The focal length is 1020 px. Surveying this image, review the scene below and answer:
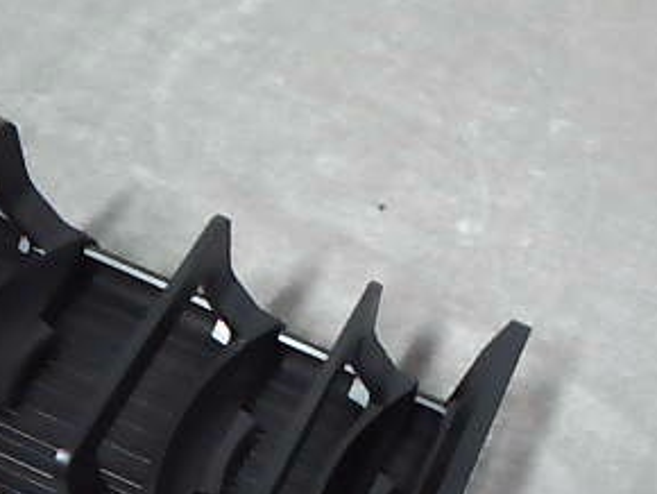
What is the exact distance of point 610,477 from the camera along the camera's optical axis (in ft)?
1.26

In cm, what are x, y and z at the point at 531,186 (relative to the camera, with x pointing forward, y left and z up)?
(47.5, -9.5, 2.8)

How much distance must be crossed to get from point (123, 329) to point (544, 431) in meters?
0.17

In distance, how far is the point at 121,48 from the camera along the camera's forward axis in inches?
19.58

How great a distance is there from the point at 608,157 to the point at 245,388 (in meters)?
0.24

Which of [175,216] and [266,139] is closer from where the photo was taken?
[175,216]

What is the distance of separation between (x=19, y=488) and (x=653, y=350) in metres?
0.26

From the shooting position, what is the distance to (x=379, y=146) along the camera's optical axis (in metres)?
0.48

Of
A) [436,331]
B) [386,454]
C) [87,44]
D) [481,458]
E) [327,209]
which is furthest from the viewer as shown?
[87,44]

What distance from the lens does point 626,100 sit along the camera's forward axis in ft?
1.71

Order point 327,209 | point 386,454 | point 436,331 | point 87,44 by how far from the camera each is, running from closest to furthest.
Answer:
point 386,454 → point 436,331 → point 327,209 → point 87,44

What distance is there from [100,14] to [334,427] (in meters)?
0.28

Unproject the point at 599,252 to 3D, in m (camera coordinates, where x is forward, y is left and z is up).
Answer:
(0.455, -0.122, -0.002)

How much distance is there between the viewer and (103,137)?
0.46m

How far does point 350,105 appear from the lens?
19.43 inches

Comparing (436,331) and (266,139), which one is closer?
(436,331)

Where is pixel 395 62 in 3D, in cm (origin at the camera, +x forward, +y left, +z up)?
(51.7, -3.4, 9.2)

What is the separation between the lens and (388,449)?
34.2 cm

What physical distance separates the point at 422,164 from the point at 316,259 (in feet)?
0.26

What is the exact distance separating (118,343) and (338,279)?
11.1 cm

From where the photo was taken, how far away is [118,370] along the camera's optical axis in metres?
0.27

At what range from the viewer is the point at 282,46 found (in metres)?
0.51

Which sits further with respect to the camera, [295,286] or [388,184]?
[388,184]
